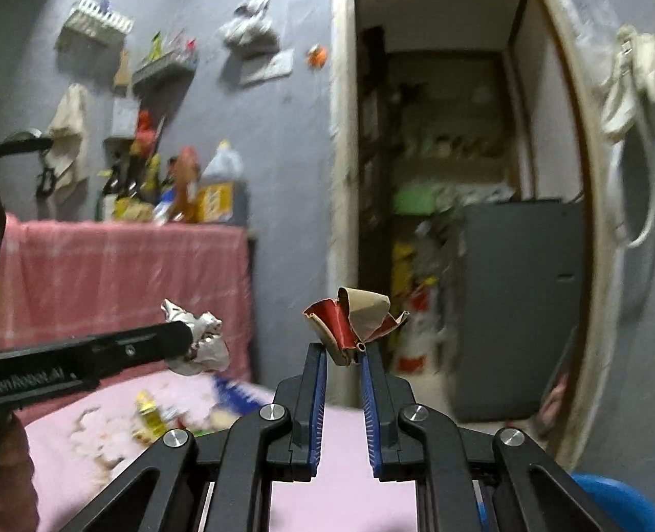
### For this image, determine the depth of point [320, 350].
4.4 in

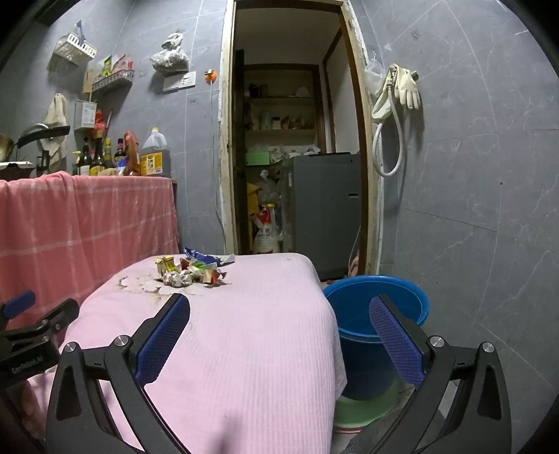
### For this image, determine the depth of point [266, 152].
78.6 in

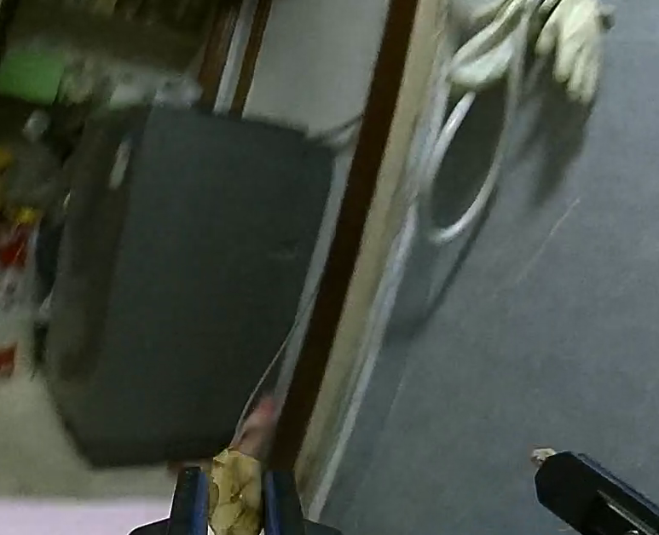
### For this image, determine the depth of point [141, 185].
39.0 in

